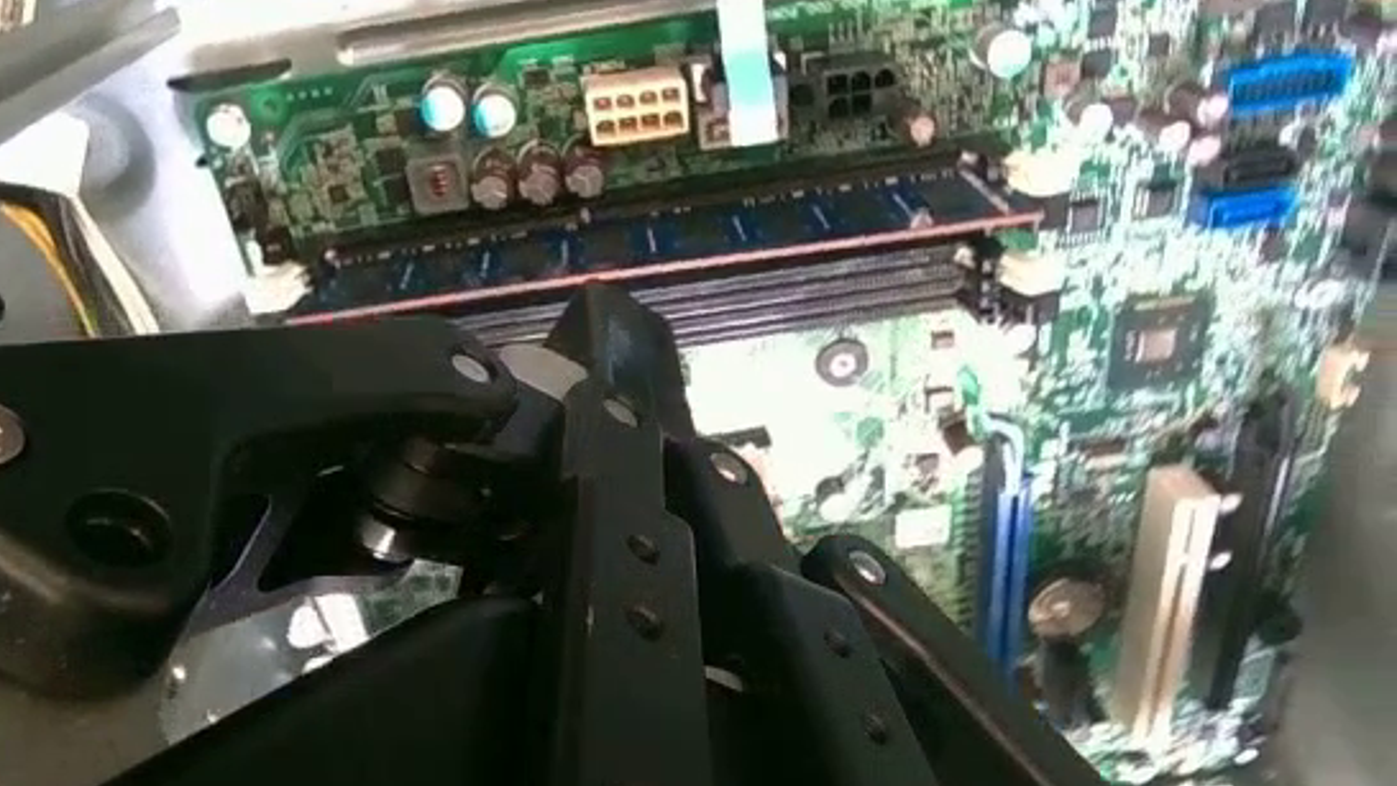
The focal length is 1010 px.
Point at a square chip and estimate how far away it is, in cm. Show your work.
Pixel: (1160, 331)
Edge pixels: (1111, 341), (1206, 341)
Span in the image = 1206 − 1111 = 95 px
Actual span ≈ 2.2 cm
Depth = focal length × actual span ÷ span in the image = 1010 × 2.2 ÷ 95 = 23.4 cm
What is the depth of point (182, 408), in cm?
8.2
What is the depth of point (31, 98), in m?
0.133
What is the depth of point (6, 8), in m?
0.149
